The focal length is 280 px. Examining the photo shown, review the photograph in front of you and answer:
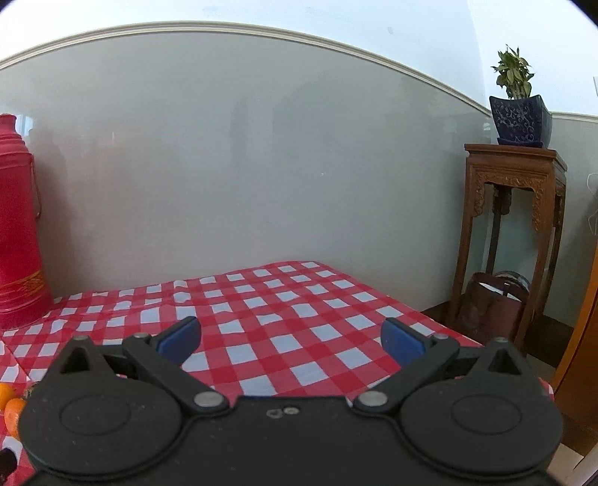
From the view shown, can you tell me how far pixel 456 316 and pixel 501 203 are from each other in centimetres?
45.6

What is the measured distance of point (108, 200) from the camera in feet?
1.446

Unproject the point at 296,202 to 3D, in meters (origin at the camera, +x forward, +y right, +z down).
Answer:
(0.607, 0.011, -0.112)

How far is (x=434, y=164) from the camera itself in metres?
0.771

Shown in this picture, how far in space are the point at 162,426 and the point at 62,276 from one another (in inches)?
22.69

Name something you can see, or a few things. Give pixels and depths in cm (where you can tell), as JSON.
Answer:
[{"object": "dark bag", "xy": [493, 310], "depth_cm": 64.8}, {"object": "blue plant pot", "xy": [521, 120]}, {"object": "carved wooden stand", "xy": [544, 177]}]

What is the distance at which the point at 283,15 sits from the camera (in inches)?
19.54

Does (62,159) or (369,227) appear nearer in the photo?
(62,159)

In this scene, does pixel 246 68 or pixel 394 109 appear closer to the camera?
pixel 246 68

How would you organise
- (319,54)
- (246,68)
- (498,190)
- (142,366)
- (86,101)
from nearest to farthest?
(142,366) < (86,101) < (246,68) < (319,54) < (498,190)

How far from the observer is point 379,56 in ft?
1.986

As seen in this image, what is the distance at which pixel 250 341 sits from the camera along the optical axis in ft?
1.072

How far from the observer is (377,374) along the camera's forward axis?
259 mm

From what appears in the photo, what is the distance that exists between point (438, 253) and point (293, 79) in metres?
0.716

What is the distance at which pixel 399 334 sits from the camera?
10.9 centimetres

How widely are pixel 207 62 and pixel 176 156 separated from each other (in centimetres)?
21.3

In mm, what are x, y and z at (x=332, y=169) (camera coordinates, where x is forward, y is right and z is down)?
(626, 94, -195)

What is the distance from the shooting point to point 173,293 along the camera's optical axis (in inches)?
17.58
